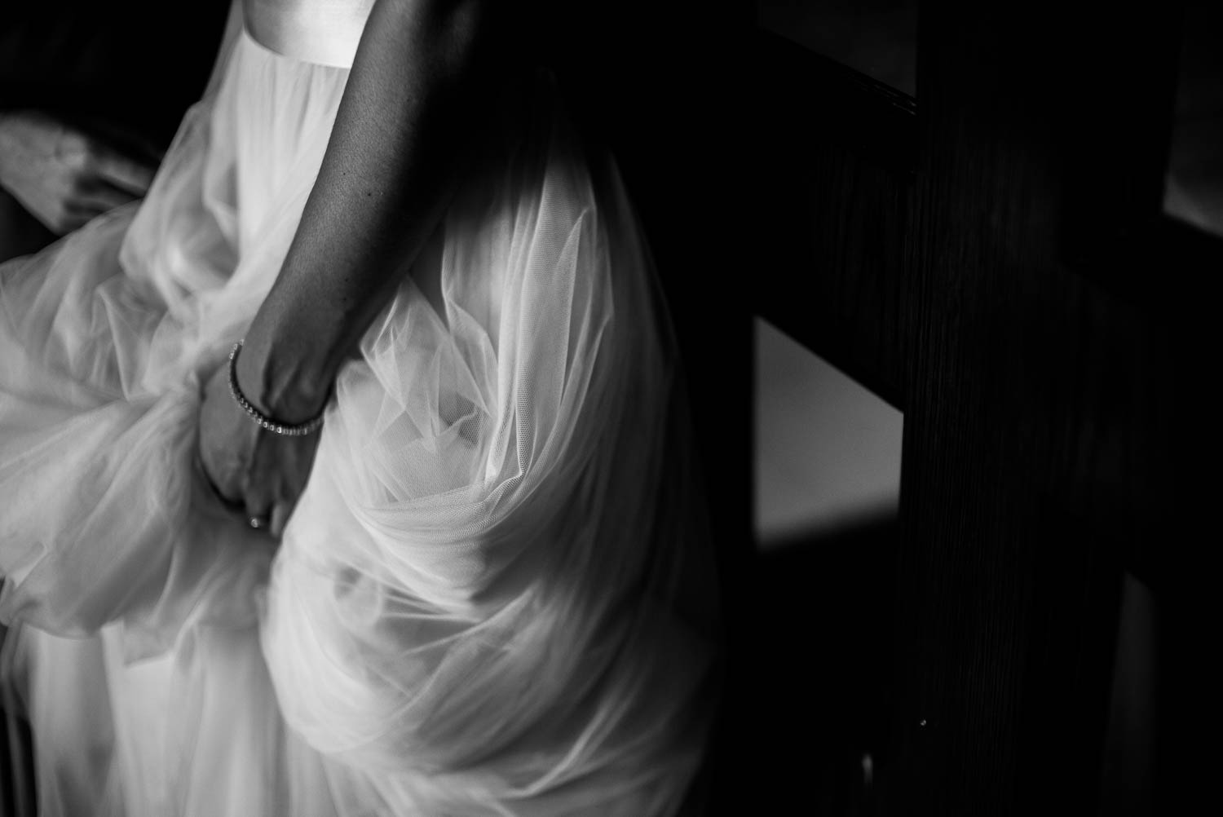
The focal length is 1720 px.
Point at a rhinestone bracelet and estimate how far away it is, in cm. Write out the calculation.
Position in the image: (259, 415)
Edge pixels: (230, 374), (303, 435)
Size in the image = √((303 − 230)² + (435 − 374)²) = 95 px
True size ≈ 5.6 cm
Depth = focal length × true size ÷ size in the image = 1720 × 5.6 ÷ 95 = 101.4 cm
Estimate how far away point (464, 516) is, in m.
0.925
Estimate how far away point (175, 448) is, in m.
1.009
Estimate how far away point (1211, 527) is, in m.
0.738
